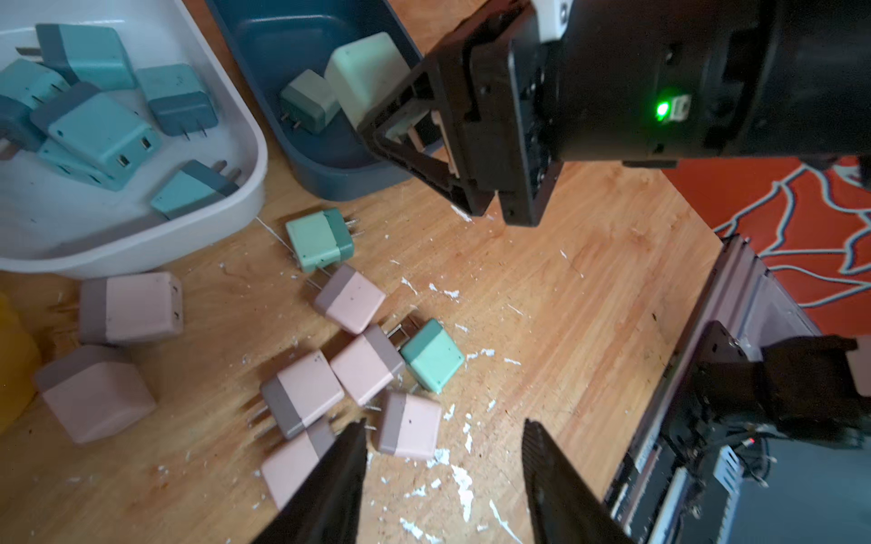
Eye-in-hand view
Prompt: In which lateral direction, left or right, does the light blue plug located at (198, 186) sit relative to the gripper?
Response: left

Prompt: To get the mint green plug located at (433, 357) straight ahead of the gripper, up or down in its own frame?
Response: down

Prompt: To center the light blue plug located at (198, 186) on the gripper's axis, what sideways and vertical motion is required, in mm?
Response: 185 millimeters to the left, 32 millimeters up

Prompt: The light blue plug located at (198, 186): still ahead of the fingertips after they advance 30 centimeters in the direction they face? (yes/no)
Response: no

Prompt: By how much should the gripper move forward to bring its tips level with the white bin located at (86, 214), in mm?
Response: 155 millimeters

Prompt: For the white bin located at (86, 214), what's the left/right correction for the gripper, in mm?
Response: 263 millimeters to the left

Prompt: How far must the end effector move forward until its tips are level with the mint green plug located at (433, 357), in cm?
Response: 13.1 centimeters

